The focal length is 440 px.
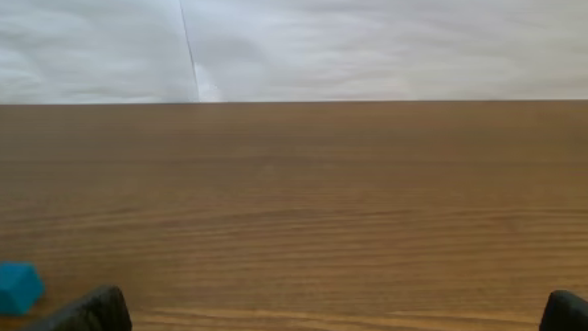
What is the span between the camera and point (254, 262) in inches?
14.20

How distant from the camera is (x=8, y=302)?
33.0 cm

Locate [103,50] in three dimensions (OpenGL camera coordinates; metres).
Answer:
(-0.269, 0.163, -0.648)

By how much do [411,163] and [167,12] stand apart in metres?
0.39

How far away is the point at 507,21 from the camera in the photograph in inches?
21.52

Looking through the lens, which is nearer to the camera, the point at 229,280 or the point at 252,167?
the point at 229,280

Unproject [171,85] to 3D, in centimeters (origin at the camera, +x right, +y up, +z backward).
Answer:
(-17.9, 11.8, -66.2)

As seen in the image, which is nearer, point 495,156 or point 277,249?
point 277,249

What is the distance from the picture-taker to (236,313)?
317mm

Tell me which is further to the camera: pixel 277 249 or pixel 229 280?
pixel 277 249

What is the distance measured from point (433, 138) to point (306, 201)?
194 millimetres

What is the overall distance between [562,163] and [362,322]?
31.0 cm

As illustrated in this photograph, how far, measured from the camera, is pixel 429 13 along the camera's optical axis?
0.56 m

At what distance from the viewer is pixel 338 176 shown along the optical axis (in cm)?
46.2

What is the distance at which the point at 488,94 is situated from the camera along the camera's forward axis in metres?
0.60

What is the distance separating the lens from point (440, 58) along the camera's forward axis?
0.58 meters

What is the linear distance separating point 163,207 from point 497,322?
12.46 inches

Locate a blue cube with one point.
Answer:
(11, 286)
